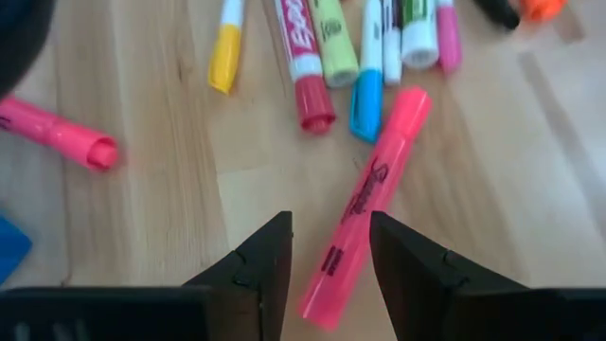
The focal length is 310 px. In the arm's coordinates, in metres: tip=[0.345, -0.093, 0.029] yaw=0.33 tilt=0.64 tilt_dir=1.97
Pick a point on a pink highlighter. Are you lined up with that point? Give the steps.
Pink highlighter: pixel (346, 256)
Spot straight below the gripper: (331, 234)
Offset right in the picture ≈ 0.006 m
Offset up in the picture ≈ -0.008 m
Picture right, in the arm's axes = (cos(yaw), sin(yaw)) = (cos(0.33), sin(0.33)) = (0.946, 0.324)
Picture up, in the arm's axes = (-sin(yaw), cos(yaw)) = (-0.324, 0.946)
Move = offset right × picture right + offset up × picture up = 0.006 × (0.946, 0.324) + (-0.008) × (-0.324, 0.946) = (0.008, -0.006) m
Goal = tip + move = (0.345, -0.093) + (0.008, -0.006) = (0.353, -0.099) m
Distance to move = √(0.008² + (-0.006)²) = 0.010 m
Lined up (within 0.02 m)? 0.010 < 0.02, so yes
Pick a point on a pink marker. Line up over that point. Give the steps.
Pink marker: pixel (312, 98)
Spot straight below the gripper: (331, 234)
Offset right in the picture ≈ -0.007 m
Offset up in the picture ≈ 0.065 m
Picture right, in the arm's axes = (cos(yaw), sin(yaw)) = (cos(0.33), sin(0.33)) = (0.946, 0.324)
Picture up, in the arm's axes = (-sin(yaw), cos(yaw)) = (-0.324, 0.946)
Move = offset right × picture right + offset up × picture up = -0.007 × (0.946, 0.324) + 0.065 × (-0.324, 0.946) = (-0.028, 0.059) m
Goal = tip + move = (0.345, -0.093) + (-0.028, 0.059) = (0.317, -0.034) m
Distance to move = √((-0.028)² + 0.059²) = 0.065 m
Lined up to begin with (within 0.02 m)? 0.065 ≥ 0.02, so no
